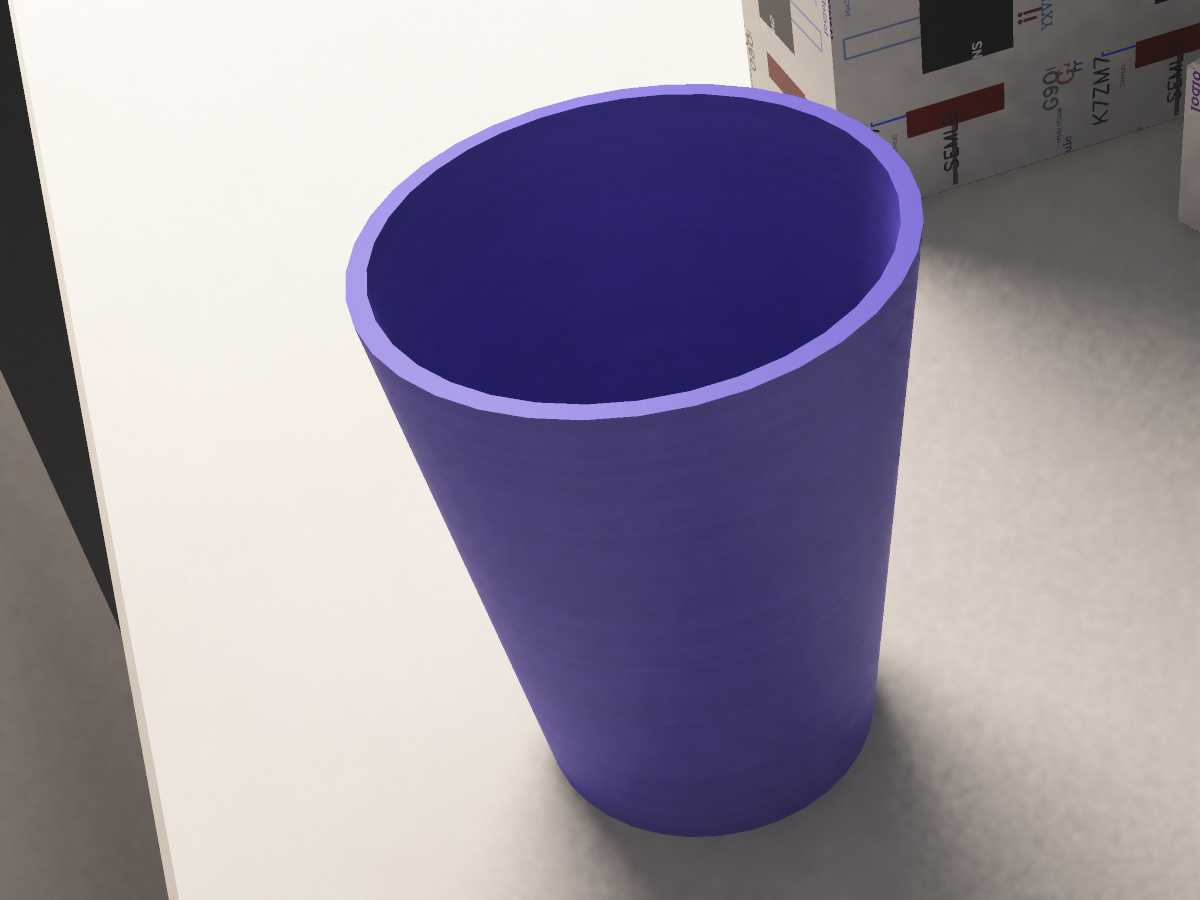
Operator: Give me the depth of the cup located at 683,513. (Unit: centimeters)
Robot: 23.8 cm
Operator: Measure the straight-line distance from the cup located at 683,513 to the point at 911,255. (Unit: centimeters)
Robot: 4.5 cm
Operator: From where this photo was taken, how far away is the point at 911,255 (centimeters)?
Robot: 24.1 cm
Operator: Tell me the distance between the camera and the point at 1008,614. (Unit: centimeters)
Robot: 32.3 cm
Operator: depth of the point at 564,391
(Unit: centimeters)
Robot: 30.6 cm
Operator: Need to know the nearer one: the point at 1060,571 or the point at 48,399.
Robot: The point at 1060,571
